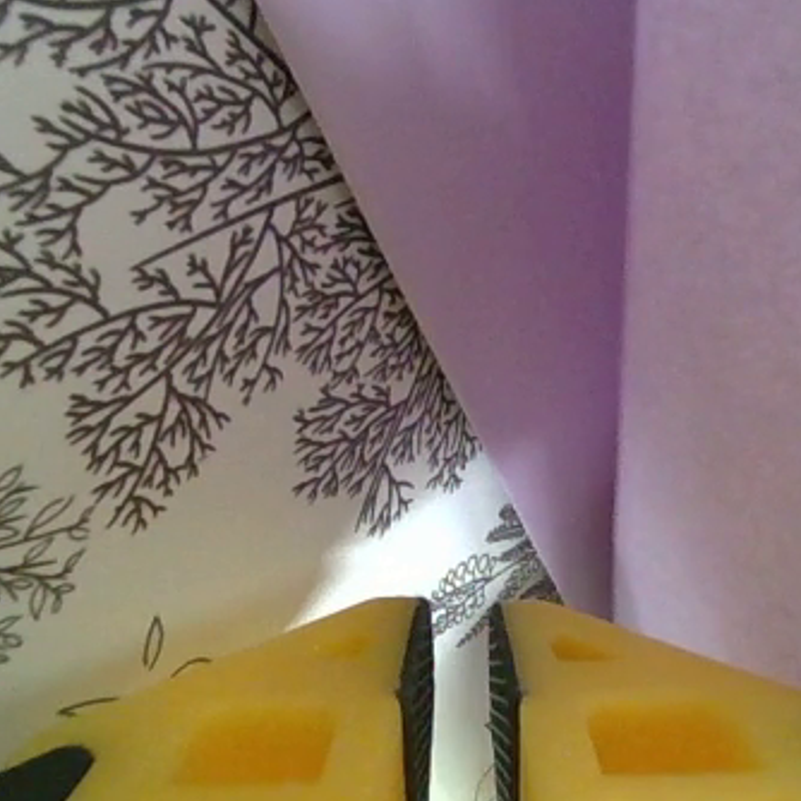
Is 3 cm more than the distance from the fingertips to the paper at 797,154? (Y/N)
N
